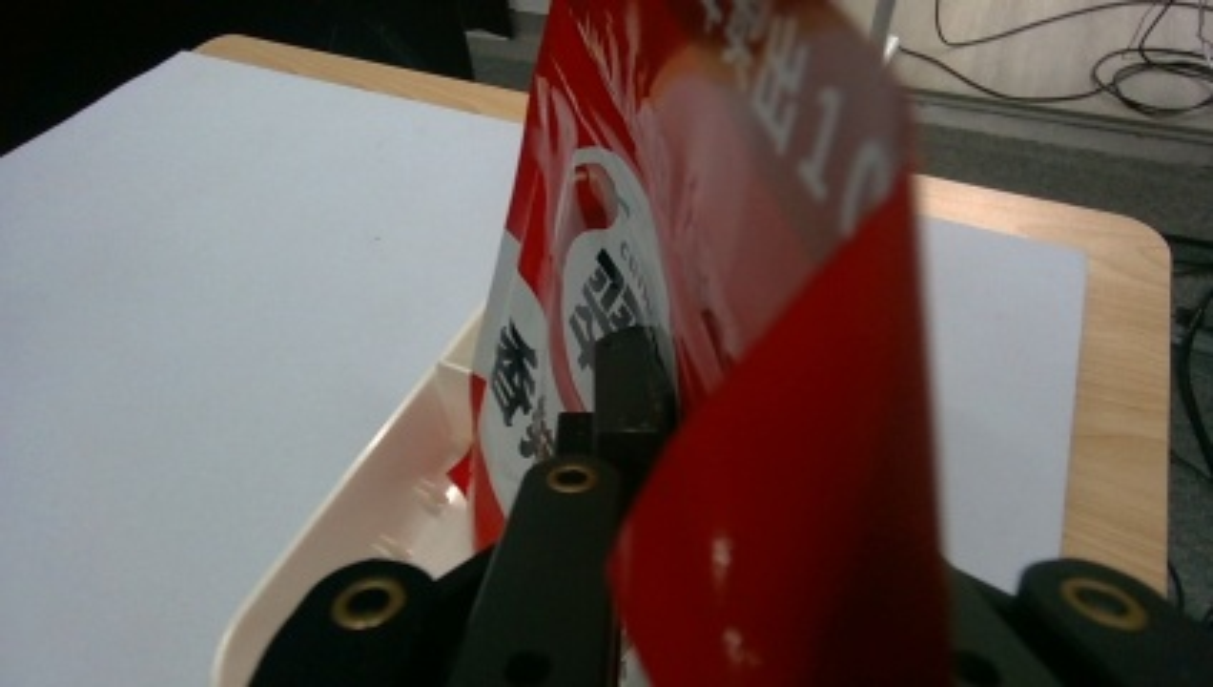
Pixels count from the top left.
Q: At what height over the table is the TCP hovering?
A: approximately 0.155 m
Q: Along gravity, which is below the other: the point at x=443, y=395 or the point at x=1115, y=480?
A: the point at x=1115, y=480
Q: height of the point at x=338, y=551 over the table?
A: approximately 0.041 m
